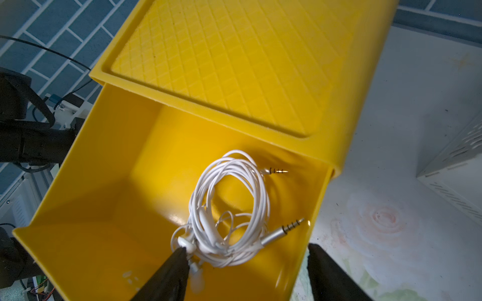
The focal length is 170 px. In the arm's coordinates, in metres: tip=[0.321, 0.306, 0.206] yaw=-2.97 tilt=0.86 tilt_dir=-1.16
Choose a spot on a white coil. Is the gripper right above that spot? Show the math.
White coil: pixel (205, 221)
Spot straight below the gripper: (254, 247)
Error right in the picture: about -0.034 m
Error up in the picture: about 0.015 m
Picture right, in the arm's axes = (cos(yaw), sin(yaw)) = (cos(-2.97), sin(-2.97)) = (-0.985, -0.171)
Picture up, in the arm's axes = (-sin(yaw), cos(yaw)) = (0.171, -0.985)
Move = error right * picture right + error up * picture up = -0.034 * (-0.985, -0.171) + 0.015 * (0.171, -0.985) = (0.036, -0.009) m
New position = tip + move = (0.321, 0.306) + (0.036, -0.009) = (0.357, 0.297) m
Length of the move = sqrt(0.036^2 + (-0.009)^2) = 0.037 m
Lined up (within 0.02 m)? 0.037 >= 0.02, so no
